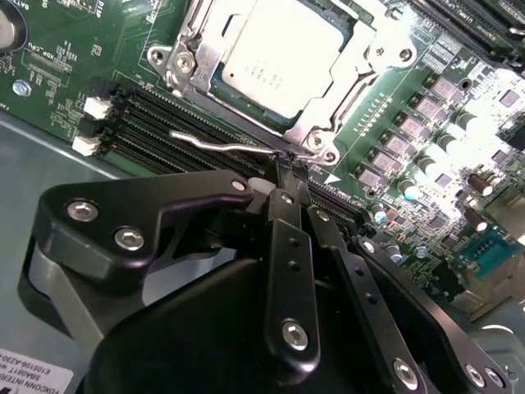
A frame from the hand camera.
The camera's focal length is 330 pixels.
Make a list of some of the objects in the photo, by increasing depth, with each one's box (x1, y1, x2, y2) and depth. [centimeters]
1. cylindrical capacitor: [455, 112, 498, 134], 14.6 cm
2. cylindrical capacitor: [436, 134, 463, 156], 15.2 cm
3. cylindrical capacitor: [418, 157, 441, 180], 15.7 cm
4. cylindrical capacitor: [468, 174, 493, 196], 15.9 cm
5. cylindrical capacitor: [398, 179, 421, 200], 16.4 cm
6. cylindrical capacitor: [370, 204, 386, 223], 17.2 cm
7. cylindrical capacitor: [463, 208, 488, 232], 17.2 cm
8. green motherboard: [0, 0, 525, 286], 17.6 cm
9. cylindrical capacitor: [385, 245, 403, 264], 18.7 cm
10. cylindrical capacitor: [414, 245, 428, 259], 19.1 cm

